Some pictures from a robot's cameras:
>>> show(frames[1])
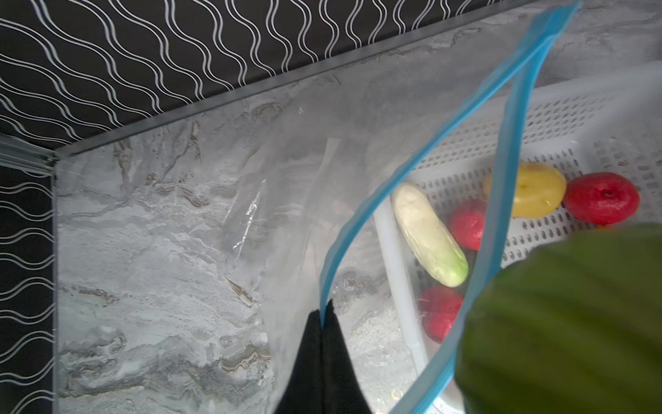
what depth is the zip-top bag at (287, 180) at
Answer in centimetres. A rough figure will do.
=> 37 centimetres
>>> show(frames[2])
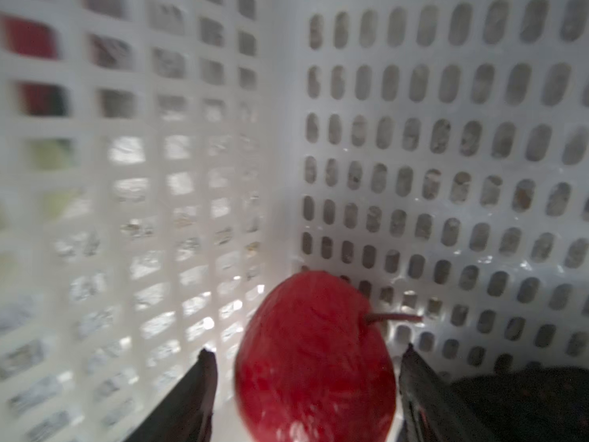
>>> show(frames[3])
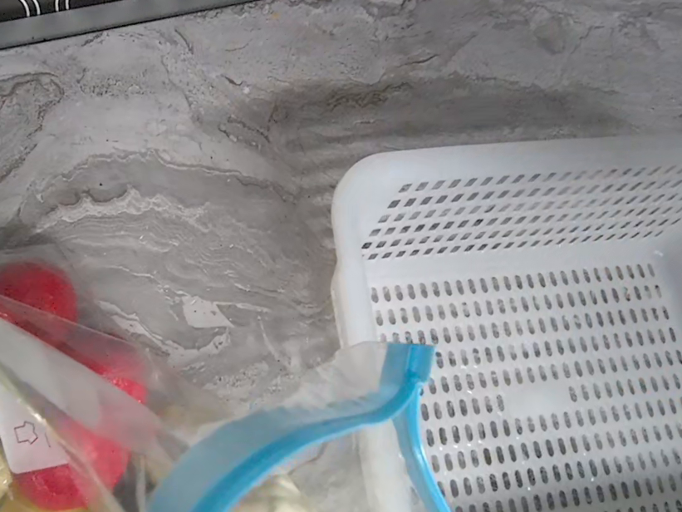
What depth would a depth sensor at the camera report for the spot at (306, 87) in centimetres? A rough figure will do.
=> 46 centimetres
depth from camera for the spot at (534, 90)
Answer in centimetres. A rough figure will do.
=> 55 centimetres
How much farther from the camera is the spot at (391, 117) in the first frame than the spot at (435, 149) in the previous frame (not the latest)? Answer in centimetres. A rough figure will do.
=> 28 centimetres
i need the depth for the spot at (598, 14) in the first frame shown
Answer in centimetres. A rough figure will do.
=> 37 centimetres
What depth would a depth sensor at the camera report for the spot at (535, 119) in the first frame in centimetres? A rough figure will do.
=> 28 centimetres
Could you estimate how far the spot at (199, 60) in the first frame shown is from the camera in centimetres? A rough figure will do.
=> 37 centimetres
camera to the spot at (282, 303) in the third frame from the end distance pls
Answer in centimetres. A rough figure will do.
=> 33 centimetres
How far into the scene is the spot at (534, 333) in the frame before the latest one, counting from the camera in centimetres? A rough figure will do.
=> 10 centimetres
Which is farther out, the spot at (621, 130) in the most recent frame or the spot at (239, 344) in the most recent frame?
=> the spot at (621, 130) in the most recent frame
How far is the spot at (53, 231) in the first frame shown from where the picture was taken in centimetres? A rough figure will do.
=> 41 centimetres
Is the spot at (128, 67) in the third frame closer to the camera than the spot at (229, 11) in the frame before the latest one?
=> no
